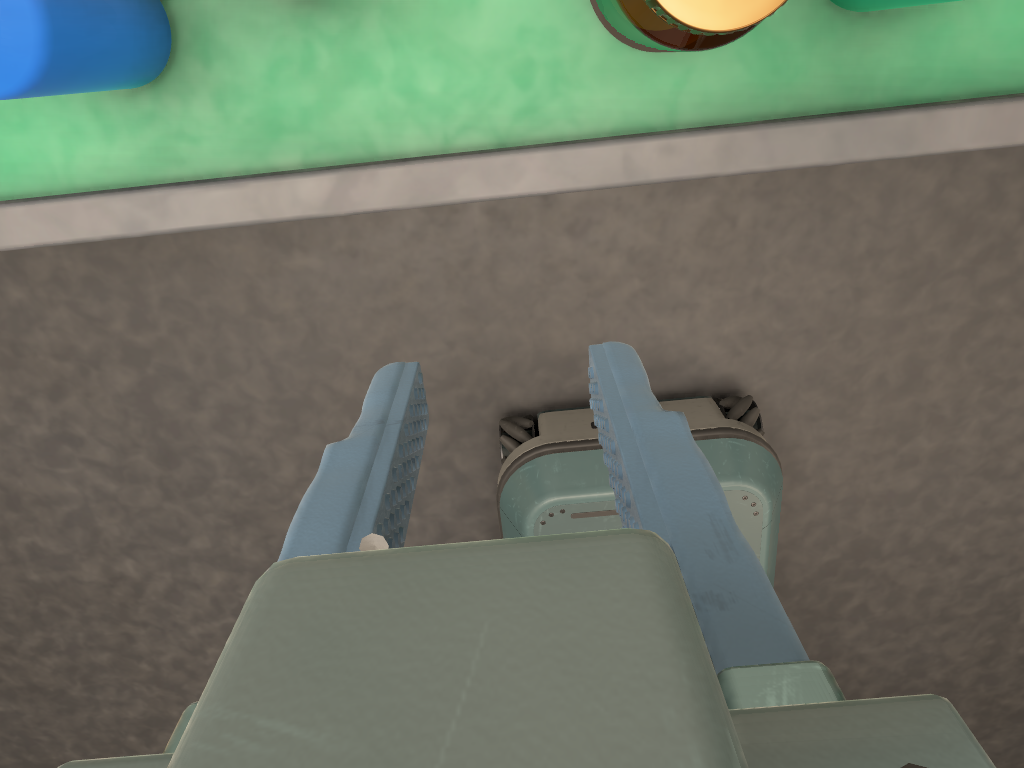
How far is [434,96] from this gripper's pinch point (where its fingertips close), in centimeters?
23.9

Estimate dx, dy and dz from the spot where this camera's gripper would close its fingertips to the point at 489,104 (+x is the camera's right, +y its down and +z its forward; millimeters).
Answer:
(-11, -146, 184)

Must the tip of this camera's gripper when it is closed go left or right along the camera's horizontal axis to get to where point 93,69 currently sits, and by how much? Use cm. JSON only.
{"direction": "left", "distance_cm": 17.3}

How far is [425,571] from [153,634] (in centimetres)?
177.1

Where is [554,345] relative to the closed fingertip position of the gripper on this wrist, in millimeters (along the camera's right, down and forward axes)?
(78, -70, 1057)

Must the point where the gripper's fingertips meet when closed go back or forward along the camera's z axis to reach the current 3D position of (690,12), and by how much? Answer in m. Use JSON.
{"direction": "forward", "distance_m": 0.070}

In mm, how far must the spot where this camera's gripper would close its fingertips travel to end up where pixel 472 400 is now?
1107

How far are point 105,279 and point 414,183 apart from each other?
104.1 cm

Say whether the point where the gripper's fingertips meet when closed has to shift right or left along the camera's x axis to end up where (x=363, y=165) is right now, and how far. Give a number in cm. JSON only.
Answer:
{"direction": "left", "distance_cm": 7.6}

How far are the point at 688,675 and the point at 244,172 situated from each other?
386mm

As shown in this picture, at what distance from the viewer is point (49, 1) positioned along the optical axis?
0.244 m

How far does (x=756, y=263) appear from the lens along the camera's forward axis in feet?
3.815

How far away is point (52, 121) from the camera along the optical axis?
0.354 metres

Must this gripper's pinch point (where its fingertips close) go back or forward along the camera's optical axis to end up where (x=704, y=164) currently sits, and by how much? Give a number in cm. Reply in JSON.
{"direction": "forward", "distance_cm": 18.1}

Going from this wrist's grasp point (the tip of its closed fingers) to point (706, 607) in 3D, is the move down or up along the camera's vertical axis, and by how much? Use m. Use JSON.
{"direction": "down", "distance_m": 0.028}

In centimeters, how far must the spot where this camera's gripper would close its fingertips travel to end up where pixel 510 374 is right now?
108.2

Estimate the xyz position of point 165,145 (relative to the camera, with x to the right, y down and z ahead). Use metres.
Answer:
(-0.185, -0.127, 0.360)

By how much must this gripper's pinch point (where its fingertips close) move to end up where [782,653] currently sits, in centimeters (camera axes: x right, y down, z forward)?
(3.2, 3.1, -9.2)

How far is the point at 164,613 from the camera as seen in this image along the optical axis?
1498mm

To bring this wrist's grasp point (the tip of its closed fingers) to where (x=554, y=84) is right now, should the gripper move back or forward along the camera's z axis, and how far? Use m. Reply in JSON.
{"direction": "forward", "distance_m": 0.180}
